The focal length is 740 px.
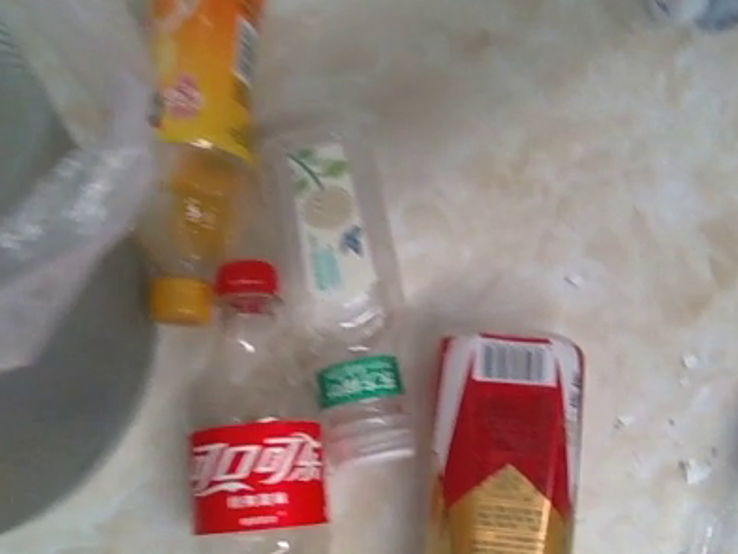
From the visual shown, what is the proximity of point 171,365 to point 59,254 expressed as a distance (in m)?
0.205

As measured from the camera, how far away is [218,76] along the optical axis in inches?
14.63

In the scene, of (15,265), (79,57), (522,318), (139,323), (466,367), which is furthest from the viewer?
(522,318)

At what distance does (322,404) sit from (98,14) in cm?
18.7

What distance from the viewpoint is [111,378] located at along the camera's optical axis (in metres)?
0.321

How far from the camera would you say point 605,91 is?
17.00 inches

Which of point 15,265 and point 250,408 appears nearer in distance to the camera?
point 15,265

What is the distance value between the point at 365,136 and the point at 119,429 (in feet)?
0.674

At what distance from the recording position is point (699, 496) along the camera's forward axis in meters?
0.360

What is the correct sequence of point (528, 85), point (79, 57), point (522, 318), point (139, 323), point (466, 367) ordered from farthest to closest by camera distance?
point (528, 85) > point (522, 318) > point (139, 323) > point (466, 367) > point (79, 57)

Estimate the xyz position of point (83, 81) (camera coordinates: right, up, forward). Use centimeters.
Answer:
(-8.0, 5.4, 21.3)

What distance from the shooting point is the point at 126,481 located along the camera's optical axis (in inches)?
14.37

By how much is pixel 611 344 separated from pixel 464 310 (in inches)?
3.10

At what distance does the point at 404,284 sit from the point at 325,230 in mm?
71

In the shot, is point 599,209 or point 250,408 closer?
point 250,408

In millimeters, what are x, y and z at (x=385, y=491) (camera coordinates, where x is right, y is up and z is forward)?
(8, -107, 362)

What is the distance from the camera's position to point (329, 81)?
434mm

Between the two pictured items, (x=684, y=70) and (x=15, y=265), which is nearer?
(x=15, y=265)

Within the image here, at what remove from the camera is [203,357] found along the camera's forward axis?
38.5 centimetres

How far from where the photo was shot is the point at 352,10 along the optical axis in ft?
1.473

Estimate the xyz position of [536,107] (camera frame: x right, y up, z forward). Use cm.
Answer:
(9.5, 9.5, 42.9)

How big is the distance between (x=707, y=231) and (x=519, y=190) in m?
0.105

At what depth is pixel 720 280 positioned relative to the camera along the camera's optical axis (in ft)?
1.299
